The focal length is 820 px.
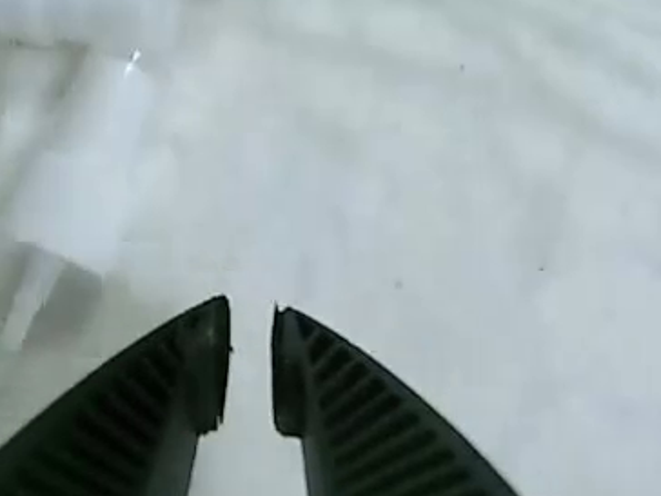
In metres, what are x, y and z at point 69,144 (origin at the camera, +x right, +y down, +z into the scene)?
(-0.055, -0.022, 0.171)

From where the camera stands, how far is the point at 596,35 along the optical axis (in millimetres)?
193

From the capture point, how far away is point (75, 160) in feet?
0.56

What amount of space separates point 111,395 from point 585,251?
0.11m

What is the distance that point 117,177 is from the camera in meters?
0.17

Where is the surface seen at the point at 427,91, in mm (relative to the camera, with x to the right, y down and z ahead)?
(22, -35, 186)

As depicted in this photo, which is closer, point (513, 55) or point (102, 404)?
point (102, 404)

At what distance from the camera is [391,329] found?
0.17 meters

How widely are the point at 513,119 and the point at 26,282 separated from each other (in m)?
0.11

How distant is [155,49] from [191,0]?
0.01m

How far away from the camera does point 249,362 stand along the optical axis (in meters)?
0.17

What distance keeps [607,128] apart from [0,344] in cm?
13.8

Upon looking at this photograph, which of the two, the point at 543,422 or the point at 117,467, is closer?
the point at 117,467

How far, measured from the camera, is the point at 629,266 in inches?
7.07

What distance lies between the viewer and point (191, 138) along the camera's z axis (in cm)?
17.9

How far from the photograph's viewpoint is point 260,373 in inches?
6.58

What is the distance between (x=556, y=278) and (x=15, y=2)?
0.13 metres

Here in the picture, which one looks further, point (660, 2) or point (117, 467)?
point (660, 2)

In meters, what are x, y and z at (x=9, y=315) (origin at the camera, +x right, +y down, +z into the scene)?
(-0.065, 0.014, 0.164)

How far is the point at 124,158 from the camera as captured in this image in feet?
0.57

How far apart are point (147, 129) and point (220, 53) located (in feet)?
0.08
